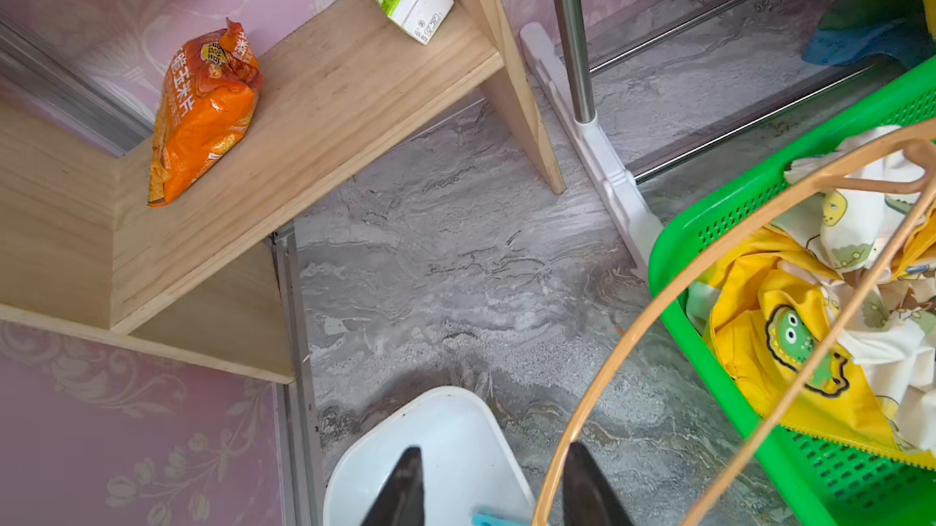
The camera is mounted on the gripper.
need width of the orange snack bag
~3.0 in
